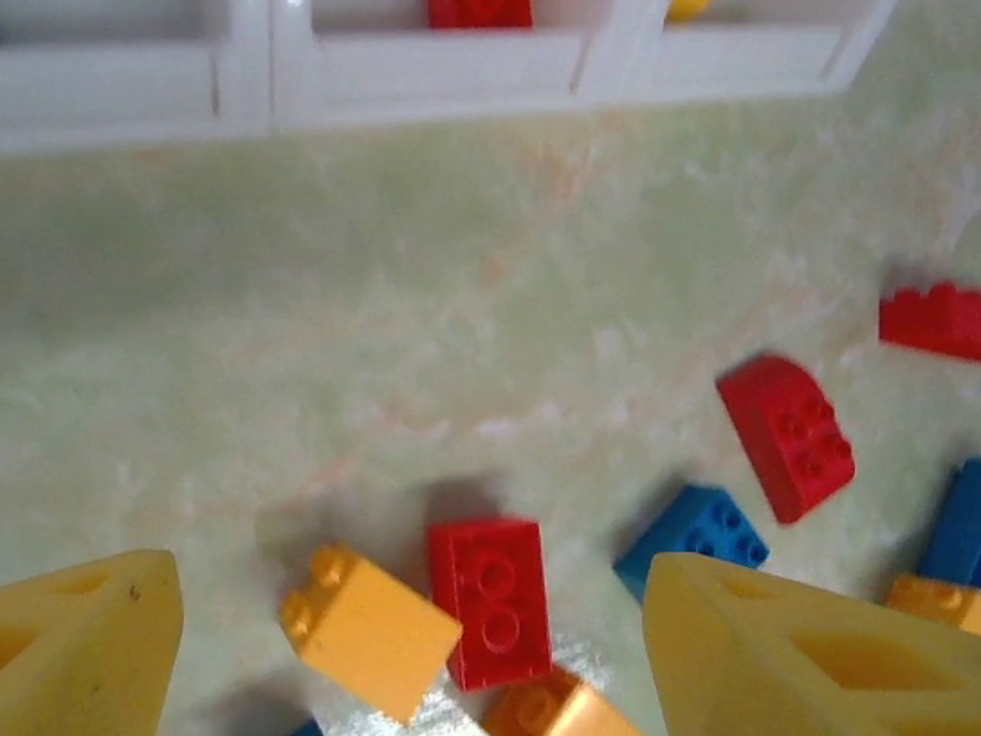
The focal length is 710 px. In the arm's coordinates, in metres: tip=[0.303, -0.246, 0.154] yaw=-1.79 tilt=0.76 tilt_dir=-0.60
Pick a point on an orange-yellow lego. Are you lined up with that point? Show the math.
Orange-yellow lego: pixel (545, 717)
Spot straight below the gripper: (268, 490)
Error right in the image ≈ 0.085 m
Error up in the image ≈ -0.068 m
Image right, in the arm's axes = (cos(yaw), sin(yaw)) = (cos(-1.79), sin(-1.79)) = (-0.217, -0.976)
Image up, in the arm's axes = (-sin(yaw), cos(yaw)) = (0.976, -0.217)
Move = error right × image right + error up × image up = 0.085 × (-0.217, -0.976) + (-0.068) × (0.976, -0.217) = (-0.085, -0.068) m
New position = tip + move = (0.303, -0.246) + (-0.085, -0.068) = (0.218, -0.314) m
Distance to move = √((-0.085)² + (-0.068)²) = 0.109 m
Lined up (within 0.02 m)? 0.109 ≥ 0.02, so no
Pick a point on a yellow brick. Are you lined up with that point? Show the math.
Yellow brick: pixel (357, 626)
Spot straight below the gripper: (268, 490)
Error right in the image ≈ 0.023 m
Error up in the image ≈ -0.037 m
Image right, in the arm's axes = (cos(yaw), sin(yaw)) = (cos(-1.79), sin(-1.79)) = (-0.217, -0.976)
Image up, in the arm's axes = (-sin(yaw), cos(yaw)) = (0.976, -0.217)
Move = error right × image right + error up × image up = 0.023 × (-0.217, -0.976) + (-0.037) × (0.976, -0.217) = (-0.041, -0.014) m
New position = tip + move = (0.303, -0.246) + (-0.041, -0.014) = (0.262, -0.260) m
Distance to move = √((-0.041)² + (-0.014)²) = 0.043 m
Lined up (within 0.02 m)? 0.043 ≥ 0.02, so no
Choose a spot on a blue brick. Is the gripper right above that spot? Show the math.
Blue brick: pixel (705, 524)
Spot straight below the gripper: (268, 490)
Error right in the image ≈ 0.154 m
Error up in the image ≈ -0.013 m
Image right, in the arm's axes = (cos(yaw), sin(yaw)) = (cos(-1.79), sin(-1.79)) = (-0.217, -0.976)
Image up, in the arm's axes = (-sin(yaw), cos(yaw)) = (0.976, -0.217)
Move = error right × image right + error up × image up = 0.154 × (-0.217, -0.976) + (-0.013) × (0.976, -0.217) = (-0.046, -0.147) m
New position = tip + move = (0.303, -0.246) + (-0.046, -0.147) = (0.257, -0.393) m
Distance to move = √((-0.046)² + (-0.147)²) = 0.154 m
Lined up (within 0.02 m)? 0.154 ≥ 0.02, so no
